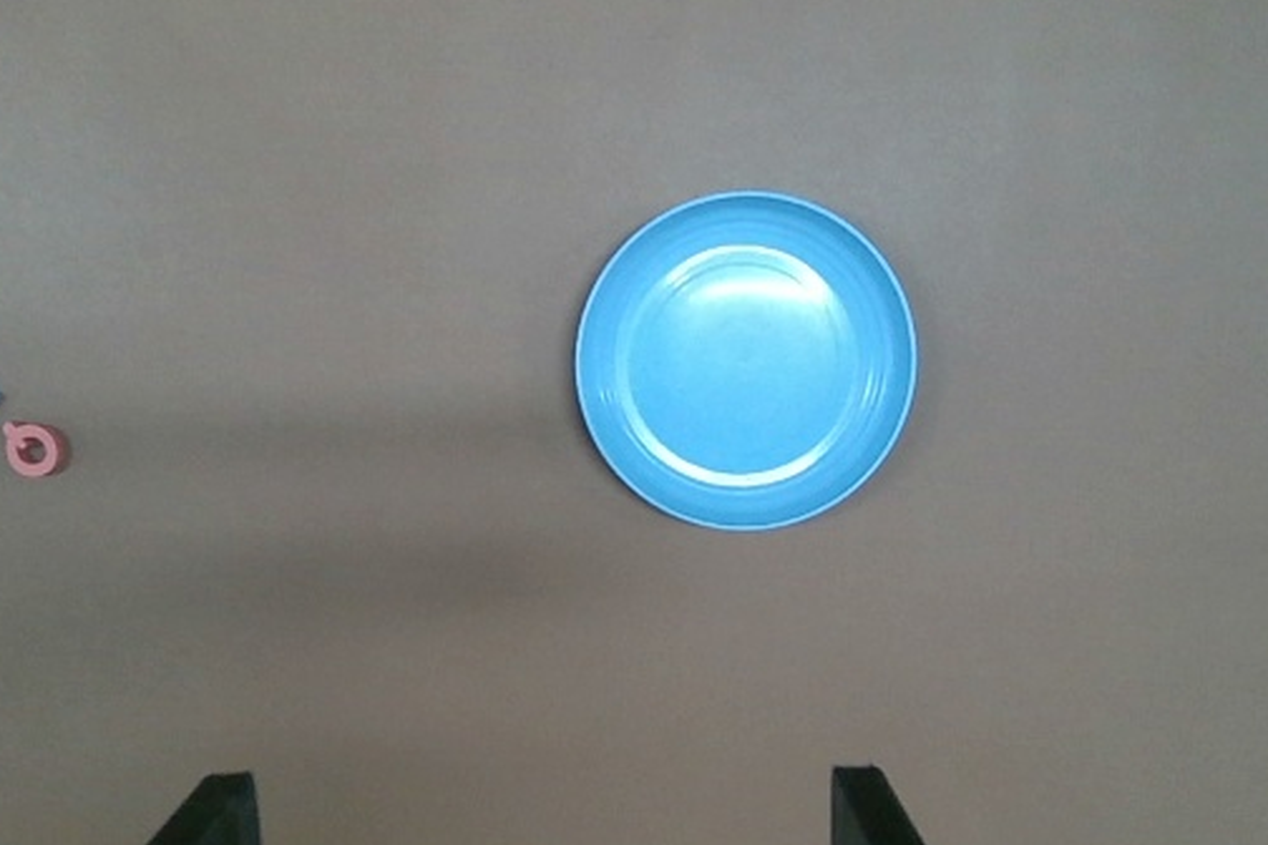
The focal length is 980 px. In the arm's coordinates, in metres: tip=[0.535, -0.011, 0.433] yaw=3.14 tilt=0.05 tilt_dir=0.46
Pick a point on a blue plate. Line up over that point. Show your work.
Blue plate: pixel (748, 355)
Going straight down, the gripper lands at: (617, 430)
Gap right in the picture ~ 0.079 m
Gap up in the picture ~ 0.043 m
Picture right, in the arm's axes = (cos(yaw), sin(yaw)) = (cos(3.14), sin(3.14)) = (-1.000, 0.002)
Picture up, in the arm's axes = (-sin(yaw), cos(yaw)) = (-0.002, -1.000)
Move = gap right * picture right + gap up * picture up = 0.079 * (-1.000, 0.002) + 0.043 * (-0.002, -1.000) = (-0.079, -0.043) m
New position = tip + move = (0.535, -0.011) + (-0.079, -0.043) = (0.456, -0.054) m
Length of the move = sqrt((-0.079)**2 + (-0.043)**2) = 0.090 m
Already lined up (within 0.02 m)? 0.090 >= 0.02, so no
